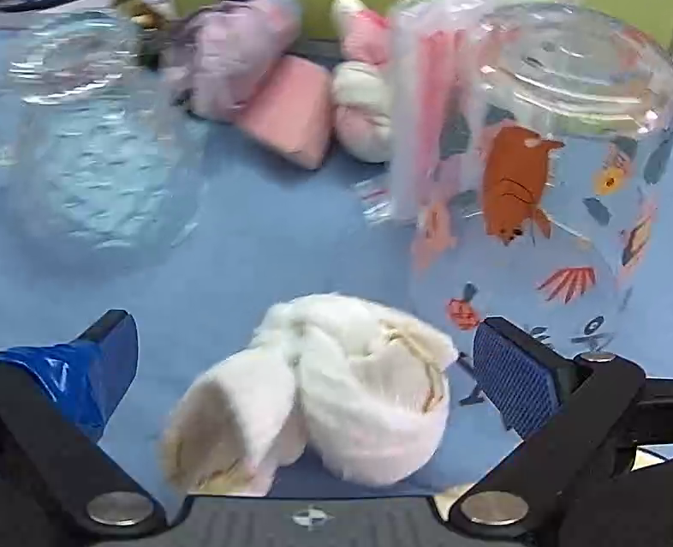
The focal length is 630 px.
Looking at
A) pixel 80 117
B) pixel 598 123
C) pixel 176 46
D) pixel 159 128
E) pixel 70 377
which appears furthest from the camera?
pixel 176 46

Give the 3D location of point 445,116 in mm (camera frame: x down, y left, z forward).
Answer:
(-45, -32, 178)

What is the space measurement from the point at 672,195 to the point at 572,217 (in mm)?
132

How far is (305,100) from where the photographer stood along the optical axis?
0.867ft

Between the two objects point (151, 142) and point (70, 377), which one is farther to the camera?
point (151, 142)

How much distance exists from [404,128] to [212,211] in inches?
3.79

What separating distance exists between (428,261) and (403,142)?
0.039 metres

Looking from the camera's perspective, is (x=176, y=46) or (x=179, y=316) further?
(x=176, y=46)

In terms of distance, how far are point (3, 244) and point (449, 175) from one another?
7.42 inches

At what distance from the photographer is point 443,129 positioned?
7.12 inches

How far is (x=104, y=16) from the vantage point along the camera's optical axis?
0.706 ft

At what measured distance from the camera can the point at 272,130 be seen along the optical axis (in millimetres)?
264

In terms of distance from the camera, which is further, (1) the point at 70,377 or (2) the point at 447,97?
(2) the point at 447,97

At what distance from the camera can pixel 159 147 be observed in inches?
8.96

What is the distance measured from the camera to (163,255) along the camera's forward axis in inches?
9.61

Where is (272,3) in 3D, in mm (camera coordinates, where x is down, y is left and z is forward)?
(-117, 28, 261)

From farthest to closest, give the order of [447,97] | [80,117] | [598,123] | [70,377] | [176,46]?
[176,46] > [80,117] > [447,97] > [598,123] > [70,377]

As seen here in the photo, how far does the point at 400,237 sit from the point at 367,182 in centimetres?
3.4

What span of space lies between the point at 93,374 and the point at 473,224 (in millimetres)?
115

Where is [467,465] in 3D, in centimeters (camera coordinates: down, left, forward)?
(5.9, -4.0, 18.6)

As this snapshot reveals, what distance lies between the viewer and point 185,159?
24.1cm

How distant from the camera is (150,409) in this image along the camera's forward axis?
0.200 meters

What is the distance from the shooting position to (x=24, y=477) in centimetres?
7.0
